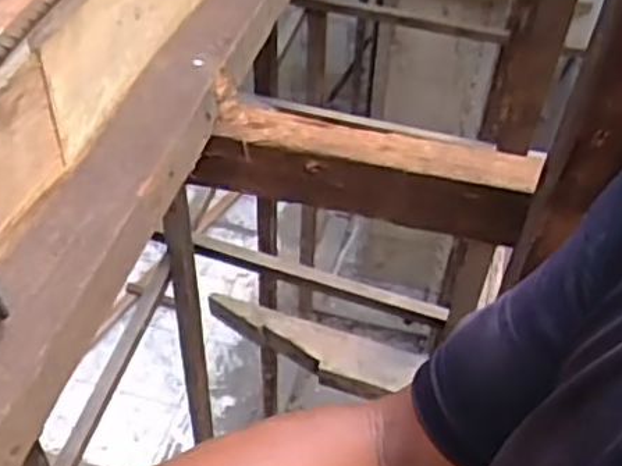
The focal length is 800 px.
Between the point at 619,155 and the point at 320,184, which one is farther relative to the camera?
the point at 320,184

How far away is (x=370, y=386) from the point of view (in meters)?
1.63

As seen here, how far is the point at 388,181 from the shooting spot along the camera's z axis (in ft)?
2.38

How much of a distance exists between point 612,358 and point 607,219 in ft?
0.24

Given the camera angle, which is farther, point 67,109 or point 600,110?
point 67,109

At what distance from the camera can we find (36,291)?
1.719ft

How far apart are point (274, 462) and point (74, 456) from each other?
128.4 cm

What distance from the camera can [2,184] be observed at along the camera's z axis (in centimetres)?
53.2

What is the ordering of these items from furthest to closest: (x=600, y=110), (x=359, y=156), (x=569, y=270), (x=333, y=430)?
(x=359, y=156)
(x=600, y=110)
(x=333, y=430)
(x=569, y=270)

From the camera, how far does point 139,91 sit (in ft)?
2.21

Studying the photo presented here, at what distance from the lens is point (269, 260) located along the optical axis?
1.88 metres

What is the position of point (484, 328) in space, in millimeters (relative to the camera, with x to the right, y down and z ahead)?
(78, 43, 358)

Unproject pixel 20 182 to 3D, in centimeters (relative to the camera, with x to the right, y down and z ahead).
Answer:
(-20.1, -3.5, 55.3)

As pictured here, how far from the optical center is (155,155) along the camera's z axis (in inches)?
24.83

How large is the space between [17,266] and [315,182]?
0.29 meters

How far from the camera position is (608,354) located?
0.895 ft

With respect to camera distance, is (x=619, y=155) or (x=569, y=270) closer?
(x=569, y=270)

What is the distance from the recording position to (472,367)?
1.142 ft

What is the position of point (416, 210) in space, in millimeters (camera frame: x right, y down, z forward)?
(98, -21, 741)

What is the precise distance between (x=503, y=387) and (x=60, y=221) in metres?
0.36

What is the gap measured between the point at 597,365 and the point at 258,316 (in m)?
1.49

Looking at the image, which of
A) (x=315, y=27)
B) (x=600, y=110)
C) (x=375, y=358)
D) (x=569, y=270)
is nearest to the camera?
(x=569, y=270)

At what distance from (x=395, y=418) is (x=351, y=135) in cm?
38.7
